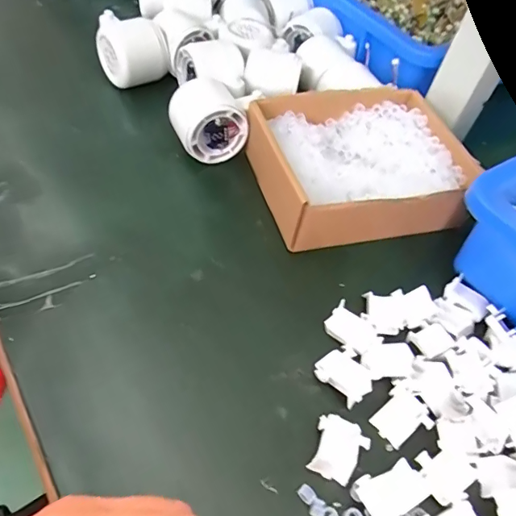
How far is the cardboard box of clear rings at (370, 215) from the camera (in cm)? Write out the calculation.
Edge pixels: (252, 169), (483, 169)
Real size ~ 19.8 cm
Apparent size = 483 - 252 = 231 px
Focal length ~ 450 px
Distance from the camera = focal length * real size / apparent size = 450 * 19.8 / 231 = 38.6 cm
